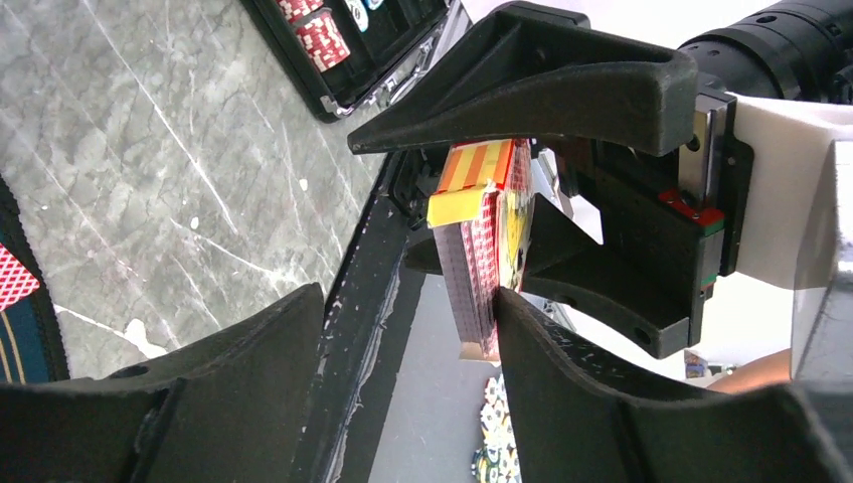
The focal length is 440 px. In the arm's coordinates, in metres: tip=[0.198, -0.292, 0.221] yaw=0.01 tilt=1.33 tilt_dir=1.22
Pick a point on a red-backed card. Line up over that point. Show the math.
Red-backed card: at (25, 281)
Spot straight below the gripper: (407, 295)
Offset right in the picture ≈ -0.061 m
Offset up in the picture ≈ 0.015 m
Picture right, in the arm's axes = (cos(yaw), sin(yaw)) = (cos(0.01), sin(0.01)) = (1.000, 0.010)
Picture up, in the arm's axes = (-sin(yaw), cos(yaw)) = (-0.010, 1.000)
Move = offset right · picture right + offset up · picture up = -0.061 · (1.000, 0.010) + 0.015 · (-0.010, 1.000) = (-0.061, 0.014) m
Goal = tip + move = (0.198, -0.292) + (-0.061, 0.014) = (0.137, -0.278) m
Length of the move = √((-0.061)² + 0.014²) = 0.063 m
Lined up already (within 0.02 m)? 0.063 ≥ 0.02, so no
